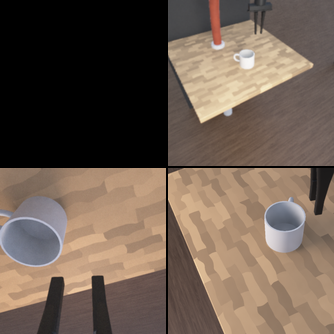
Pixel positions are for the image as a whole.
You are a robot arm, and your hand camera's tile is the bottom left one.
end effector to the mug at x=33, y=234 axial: 17cm
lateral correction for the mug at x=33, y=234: left
